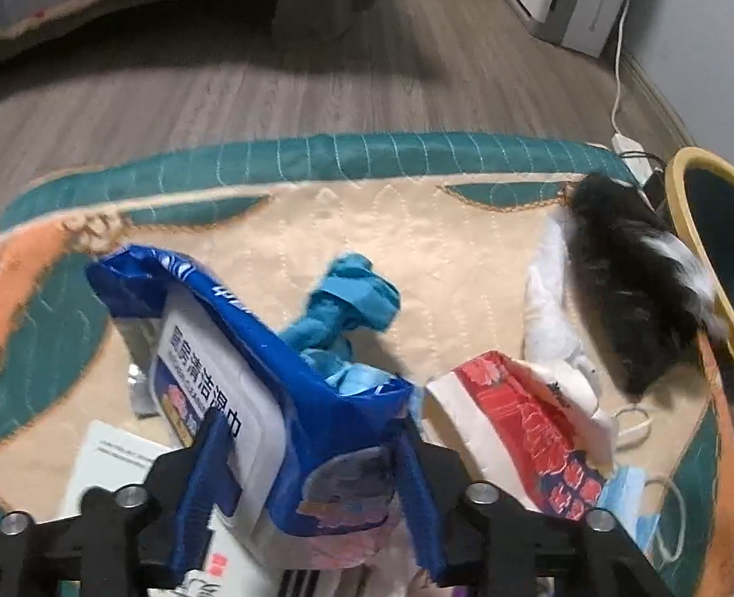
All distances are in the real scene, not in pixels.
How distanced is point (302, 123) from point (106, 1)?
0.549 metres

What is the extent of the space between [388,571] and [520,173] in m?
0.248

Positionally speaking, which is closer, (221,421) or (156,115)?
(221,421)

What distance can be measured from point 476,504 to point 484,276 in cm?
17.6

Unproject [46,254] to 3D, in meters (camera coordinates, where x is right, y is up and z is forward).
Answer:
(-0.196, 0.030, 0.199)

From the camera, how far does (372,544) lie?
11.6cm

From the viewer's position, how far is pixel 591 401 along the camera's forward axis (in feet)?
0.472

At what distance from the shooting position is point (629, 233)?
19.7cm

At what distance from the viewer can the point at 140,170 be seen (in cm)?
23.0

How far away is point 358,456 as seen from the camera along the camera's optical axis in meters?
0.094

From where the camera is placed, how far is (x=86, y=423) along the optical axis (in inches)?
6.70

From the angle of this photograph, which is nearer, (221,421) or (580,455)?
(221,421)

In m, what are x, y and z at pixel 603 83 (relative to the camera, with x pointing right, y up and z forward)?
(0.633, 0.550, 0.845)

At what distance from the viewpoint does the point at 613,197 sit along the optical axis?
0.208m

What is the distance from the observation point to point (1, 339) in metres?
0.175

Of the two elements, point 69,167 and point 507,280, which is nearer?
point 507,280

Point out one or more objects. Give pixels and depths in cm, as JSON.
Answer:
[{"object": "black plastic bag", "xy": [619, 300], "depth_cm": 21.1}, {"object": "red-and-white wrapper", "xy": [532, 421], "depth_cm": 15.3}, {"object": "white leaflet", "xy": [235, 590], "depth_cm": 13.2}, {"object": "crumpled teal cloth", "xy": [350, 300], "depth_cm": 16.7}, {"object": "quilted mat", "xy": [444, 233], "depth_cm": 24.2}]

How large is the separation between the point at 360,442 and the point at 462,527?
0.032 metres
